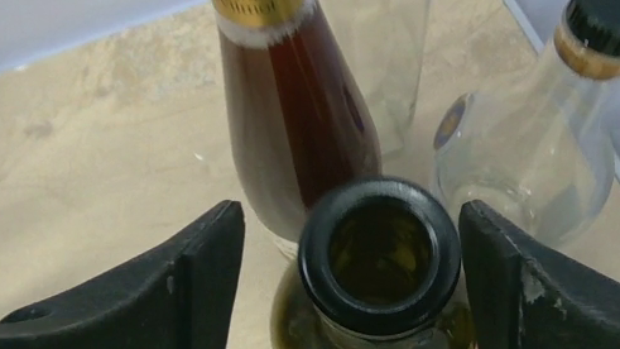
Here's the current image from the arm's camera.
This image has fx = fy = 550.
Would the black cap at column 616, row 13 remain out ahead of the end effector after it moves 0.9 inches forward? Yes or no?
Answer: Yes.
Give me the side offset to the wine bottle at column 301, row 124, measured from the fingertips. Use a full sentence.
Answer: Seen from the wrist camera, the wine bottle at column 301, row 124 is offset from the fingertips by 1.9 centimeters to the left.
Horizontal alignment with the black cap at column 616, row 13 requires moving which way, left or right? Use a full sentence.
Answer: With respect to the fingers, the black cap at column 616, row 13 is located on the right.
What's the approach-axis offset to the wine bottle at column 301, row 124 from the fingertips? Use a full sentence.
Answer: The wine bottle at column 301, row 124 lies ahead of the gripper tips, along the gripper axis, by 5.5 centimeters.
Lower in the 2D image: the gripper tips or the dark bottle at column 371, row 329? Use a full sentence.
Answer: The dark bottle at column 371, row 329 is lower in the 2D image.
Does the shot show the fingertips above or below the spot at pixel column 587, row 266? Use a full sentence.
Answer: The fingertips appear above the spot at pixel column 587, row 266 in the shot.
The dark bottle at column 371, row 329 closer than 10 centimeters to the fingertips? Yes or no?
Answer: Yes.
